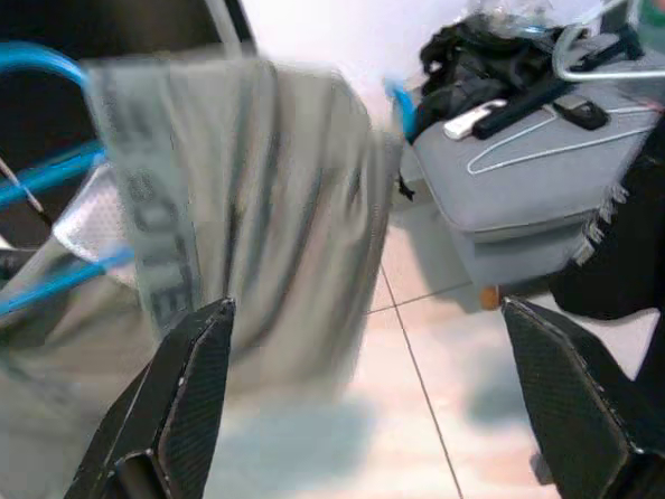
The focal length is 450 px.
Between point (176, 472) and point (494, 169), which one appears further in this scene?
point (494, 169)

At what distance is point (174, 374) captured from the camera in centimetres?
8.0

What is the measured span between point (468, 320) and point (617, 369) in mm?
962

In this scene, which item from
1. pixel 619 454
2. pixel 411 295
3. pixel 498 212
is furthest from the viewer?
pixel 411 295

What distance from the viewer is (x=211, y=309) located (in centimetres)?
11.1

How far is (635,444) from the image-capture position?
67 millimetres

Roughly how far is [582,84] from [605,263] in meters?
0.664

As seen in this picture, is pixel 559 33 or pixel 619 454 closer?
pixel 619 454

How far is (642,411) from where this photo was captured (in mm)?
70

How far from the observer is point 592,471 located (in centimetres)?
7.4

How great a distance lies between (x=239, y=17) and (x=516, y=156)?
0.661 meters

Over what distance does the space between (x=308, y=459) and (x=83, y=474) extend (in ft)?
2.955

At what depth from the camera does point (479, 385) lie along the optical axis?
908mm

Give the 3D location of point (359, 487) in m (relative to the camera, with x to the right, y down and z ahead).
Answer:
(0.050, 0.433, 0.826)

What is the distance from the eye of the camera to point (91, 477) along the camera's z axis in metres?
0.065

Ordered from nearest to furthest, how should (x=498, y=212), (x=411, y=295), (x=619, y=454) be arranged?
(x=619, y=454) → (x=498, y=212) → (x=411, y=295)

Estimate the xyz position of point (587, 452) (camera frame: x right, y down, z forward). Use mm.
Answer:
(43, 34, 76)

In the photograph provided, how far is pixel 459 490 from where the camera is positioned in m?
0.785

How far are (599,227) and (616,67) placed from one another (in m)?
0.712

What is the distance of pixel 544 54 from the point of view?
34.96 inches

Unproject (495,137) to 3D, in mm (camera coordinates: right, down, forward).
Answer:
(310, -214, 871)

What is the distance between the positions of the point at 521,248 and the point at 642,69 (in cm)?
43.4

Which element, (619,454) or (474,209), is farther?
(474,209)
